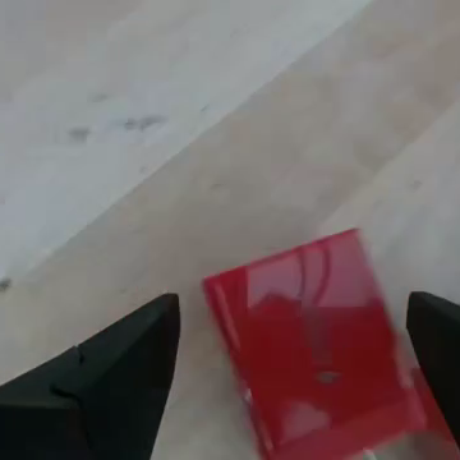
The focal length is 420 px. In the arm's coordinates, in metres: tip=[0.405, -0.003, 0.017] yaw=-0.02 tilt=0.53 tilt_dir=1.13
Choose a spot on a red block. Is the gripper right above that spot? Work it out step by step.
Red block: pixel (321, 339)
Spot straight below the gripper: (292, 306)
Offset right in the picture ≈ 0.006 m
Offset up in the picture ≈ -0.008 m
Picture right, in the arm's axes = (cos(yaw), sin(yaw)) = (cos(-0.02), sin(-0.02)) = (1.000, -0.020)
Picture up, in the arm's axes = (-sin(yaw), cos(yaw)) = (0.020, 1.000)
Move = offset right × picture right + offset up × picture up = 0.006 × (1.000, -0.020) + (-0.008) × (0.020, 1.000) = (0.006, -0.008) m
Target = tip + move = (0.405, -0.003) + (0.006, -0.008) = (0.411, -0.011) m
Distance to move = √(0.006² + (-0.008)²) = 0.010 m
Lined up (within 0.02 m)? 0.010 < 0.02, so yes
